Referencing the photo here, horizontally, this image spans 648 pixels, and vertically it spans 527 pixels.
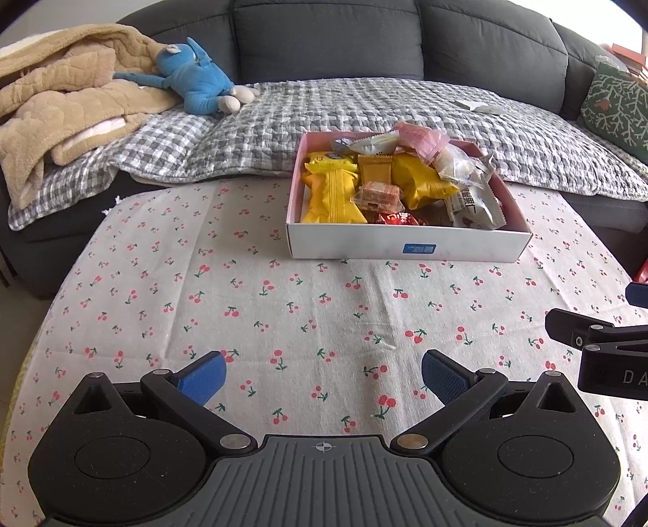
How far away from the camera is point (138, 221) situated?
1.209 feet

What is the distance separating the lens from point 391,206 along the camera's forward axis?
27.9cm

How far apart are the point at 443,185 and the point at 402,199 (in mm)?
51

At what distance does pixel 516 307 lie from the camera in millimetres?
247

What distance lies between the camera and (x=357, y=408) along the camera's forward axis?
0.199 metres

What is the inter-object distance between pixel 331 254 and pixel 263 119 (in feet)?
1.041

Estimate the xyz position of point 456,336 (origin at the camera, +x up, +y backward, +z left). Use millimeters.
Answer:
(-47, -230, -108)

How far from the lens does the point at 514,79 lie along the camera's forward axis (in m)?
0.680

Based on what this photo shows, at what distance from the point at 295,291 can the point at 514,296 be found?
0.216 metres

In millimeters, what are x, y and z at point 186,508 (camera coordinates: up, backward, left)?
(-41, -38, 25)

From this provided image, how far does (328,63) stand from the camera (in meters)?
0.700

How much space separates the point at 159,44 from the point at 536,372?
3.675ft

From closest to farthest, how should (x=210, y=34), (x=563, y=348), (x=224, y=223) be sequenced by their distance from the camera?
(x=563, y=348) → (x=224, y=223) → (x=210, y=34)

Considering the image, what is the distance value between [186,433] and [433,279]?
258 millimetres

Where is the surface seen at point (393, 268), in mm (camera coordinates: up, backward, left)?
(11, -285, -66)

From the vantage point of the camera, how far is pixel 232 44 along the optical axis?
0.674 meters

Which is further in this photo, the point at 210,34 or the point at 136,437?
the point at 210,34

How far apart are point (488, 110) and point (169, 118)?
665mm

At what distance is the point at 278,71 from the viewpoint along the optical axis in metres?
0.709

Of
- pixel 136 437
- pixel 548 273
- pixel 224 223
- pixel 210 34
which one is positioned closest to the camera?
pixel 136 437

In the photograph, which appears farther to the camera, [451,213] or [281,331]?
[451,213]

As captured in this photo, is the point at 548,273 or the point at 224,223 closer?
the point at 548,273

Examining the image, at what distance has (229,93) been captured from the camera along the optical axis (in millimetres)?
573
